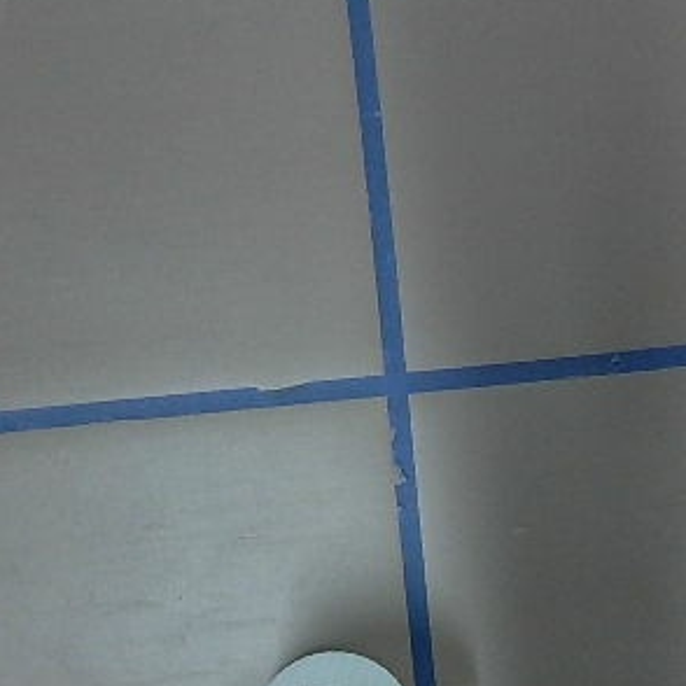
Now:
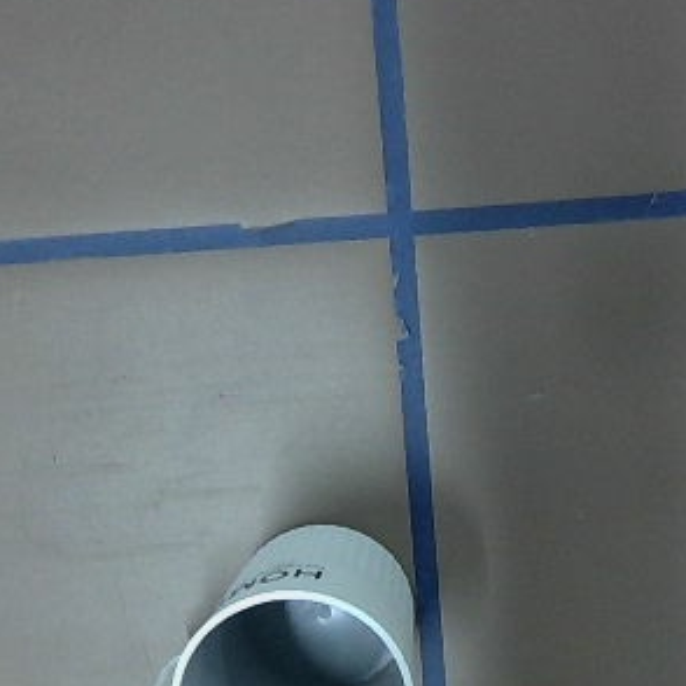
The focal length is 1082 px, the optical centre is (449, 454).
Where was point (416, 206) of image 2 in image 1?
[409, 368]
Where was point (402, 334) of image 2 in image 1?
[400, 480]
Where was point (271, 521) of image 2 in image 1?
[287, 650]
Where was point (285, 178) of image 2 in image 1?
[296, 349]
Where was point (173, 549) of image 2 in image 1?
[198, 677]
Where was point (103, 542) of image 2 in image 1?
[135, 672]
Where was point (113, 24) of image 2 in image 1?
[148, 225]
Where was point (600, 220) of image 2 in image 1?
[569, 377]
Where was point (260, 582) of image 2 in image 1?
out of view
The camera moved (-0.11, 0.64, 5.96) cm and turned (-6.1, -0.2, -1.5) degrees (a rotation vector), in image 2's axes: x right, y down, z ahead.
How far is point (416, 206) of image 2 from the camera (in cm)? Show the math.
Same point in image 1: (409, 368)
Lens distortion: small
Without the rotation = (409, 368) rotated by (6.1, 0.2, 1.5) degrees = (416, 250)
Disparity in y = 250 - 206 = 44 px
Pixels from centre = 250 - 454 = -204 px
Depth = (focal length * move down - pixels from centre * move ahead) / disparity = (1082 * 0.64 - (-204) * 5.96) / 44 = (692.48 - (-1215.84)) / 44 = 1908.32 / 44 = 43.4 cm
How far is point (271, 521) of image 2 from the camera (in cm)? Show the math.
Same point in image 1: (287, 650)
Lens distortion: small
Without the rotation = (287, 650) rotated by (6.1, 0.2, 1.5) degrees = (289, 529)
Disparity in x = 289 - 271 = 18 px
Pixels from centre = 289 - 449 = -160 px
Depth = (focal length * move right - pixels from centre * move ahead) / disparity = (1082 * (-0.11) - (-160) * 5.96) / 18 = (-119.02 - (-953.6)) / 18 = 834.58 / 18 = 46.4 cm
